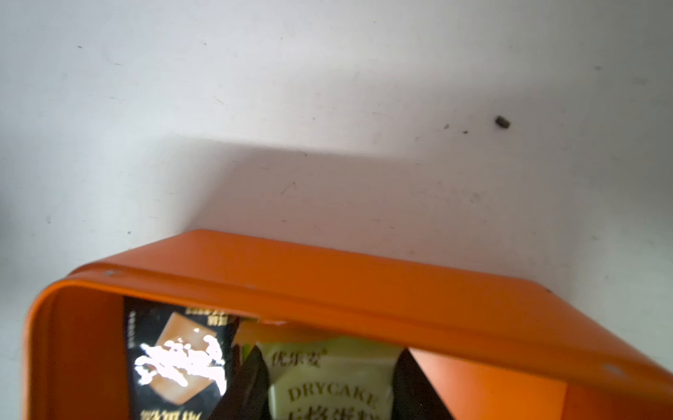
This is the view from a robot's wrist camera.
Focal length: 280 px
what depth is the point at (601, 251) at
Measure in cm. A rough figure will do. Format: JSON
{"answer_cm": 11}

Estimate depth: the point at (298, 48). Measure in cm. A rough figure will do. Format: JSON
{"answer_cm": 11}

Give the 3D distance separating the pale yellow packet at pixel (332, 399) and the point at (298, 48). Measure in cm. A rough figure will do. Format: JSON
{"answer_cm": 12}

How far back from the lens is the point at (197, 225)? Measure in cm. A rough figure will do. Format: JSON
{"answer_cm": 13}

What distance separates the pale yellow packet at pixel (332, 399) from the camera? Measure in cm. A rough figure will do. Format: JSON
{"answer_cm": 7}

